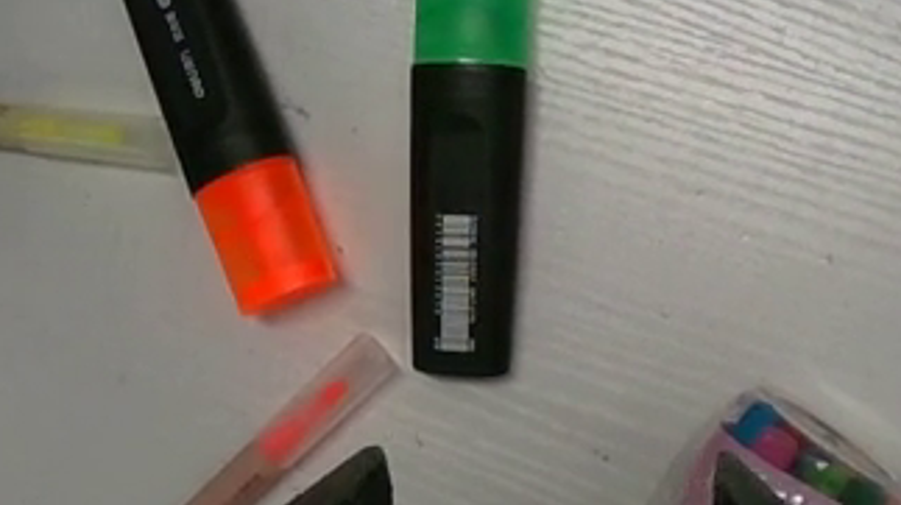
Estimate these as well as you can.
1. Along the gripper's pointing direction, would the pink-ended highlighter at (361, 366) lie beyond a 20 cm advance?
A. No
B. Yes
A.
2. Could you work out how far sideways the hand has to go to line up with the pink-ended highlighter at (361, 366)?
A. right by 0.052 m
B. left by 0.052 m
B.
